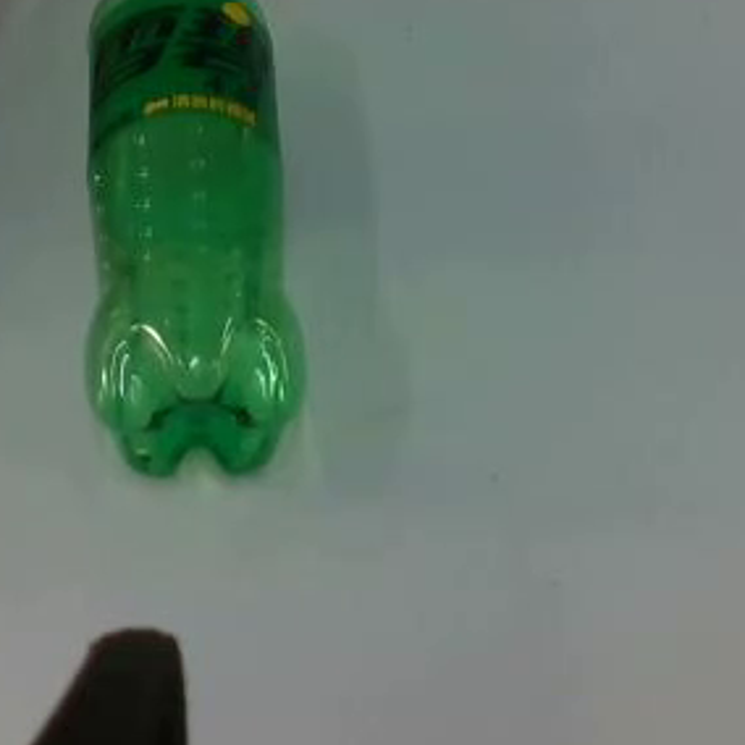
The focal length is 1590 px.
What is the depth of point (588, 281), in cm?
50.8
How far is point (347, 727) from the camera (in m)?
0.412
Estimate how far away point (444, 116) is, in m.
0.559
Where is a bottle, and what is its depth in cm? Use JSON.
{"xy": [195, 358], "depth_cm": 43.8}
